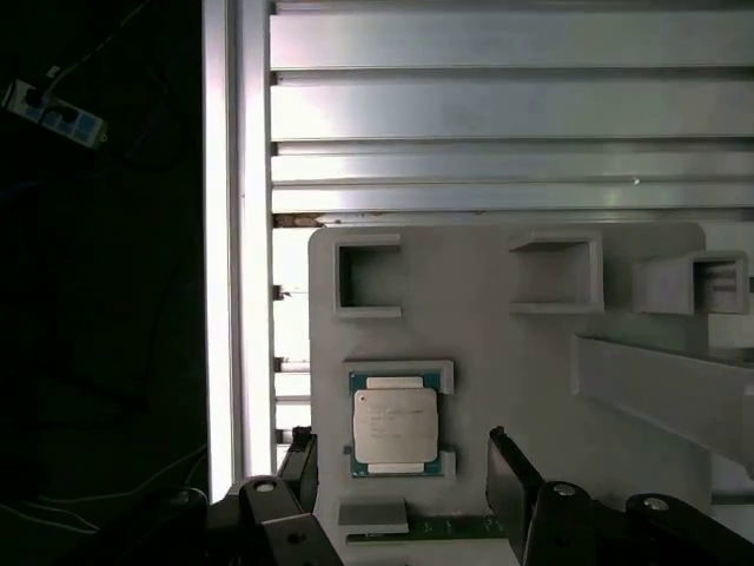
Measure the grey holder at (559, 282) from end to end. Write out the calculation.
Real span: about 3.8 cm
Edge pixels: (556, 231), (556, 313)
Span in the image = 313 - 231 = 82 px
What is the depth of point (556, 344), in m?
0.252
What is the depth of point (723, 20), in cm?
25.9
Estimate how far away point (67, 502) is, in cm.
108.5
